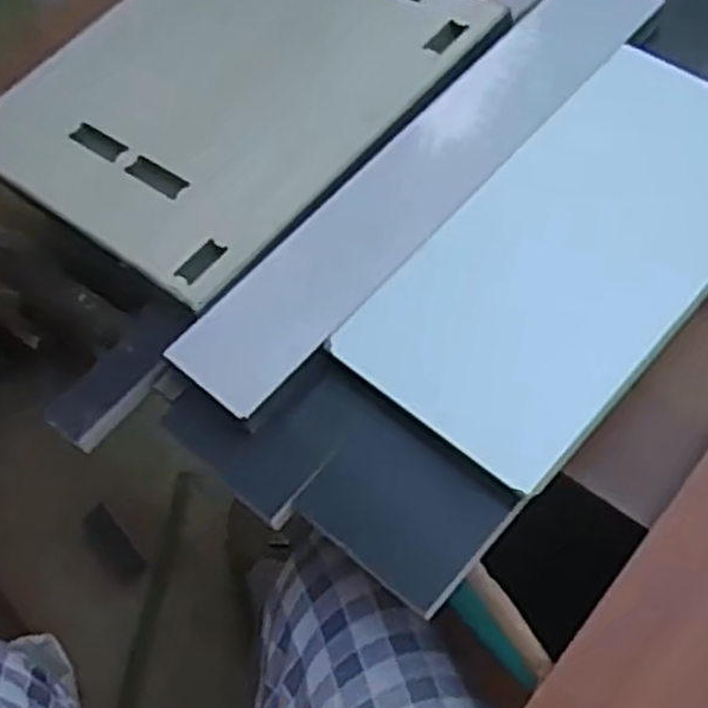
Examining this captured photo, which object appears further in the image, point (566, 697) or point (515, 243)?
point (515, 243)

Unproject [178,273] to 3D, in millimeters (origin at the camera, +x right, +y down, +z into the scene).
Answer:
(-106, -49, 539)

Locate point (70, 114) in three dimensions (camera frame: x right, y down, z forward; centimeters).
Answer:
(-20.6, -17.4, 65.1)

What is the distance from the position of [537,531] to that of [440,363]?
0.356ft

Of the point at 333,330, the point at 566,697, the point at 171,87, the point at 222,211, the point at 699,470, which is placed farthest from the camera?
the point at 171,87

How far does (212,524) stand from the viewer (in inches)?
41.52

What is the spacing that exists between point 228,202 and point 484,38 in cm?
21.4

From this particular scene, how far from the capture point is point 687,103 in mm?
563

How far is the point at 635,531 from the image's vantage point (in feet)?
1.467

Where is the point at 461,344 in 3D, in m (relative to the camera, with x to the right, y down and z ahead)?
(0.063, -0.005, 0.507)

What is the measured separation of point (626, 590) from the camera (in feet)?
1.424

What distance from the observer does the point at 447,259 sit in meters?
0.531

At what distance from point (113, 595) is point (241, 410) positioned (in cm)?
65.4

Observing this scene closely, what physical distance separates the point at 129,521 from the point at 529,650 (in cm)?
72.2

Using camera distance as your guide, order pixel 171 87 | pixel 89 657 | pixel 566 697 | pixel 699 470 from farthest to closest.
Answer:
pixel 89 657 → pixel 171 87 → pixel 699 470 → pixel 566 697

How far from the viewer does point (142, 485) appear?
1.065m

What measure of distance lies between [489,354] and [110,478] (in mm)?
693

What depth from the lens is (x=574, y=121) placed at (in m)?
0.567

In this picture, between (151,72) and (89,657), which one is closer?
(151,72)

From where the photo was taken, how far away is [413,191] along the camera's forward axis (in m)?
0.550

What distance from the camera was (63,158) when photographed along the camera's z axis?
63.1 cm

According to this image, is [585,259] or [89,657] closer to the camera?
[585,259]

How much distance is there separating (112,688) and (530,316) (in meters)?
0.765
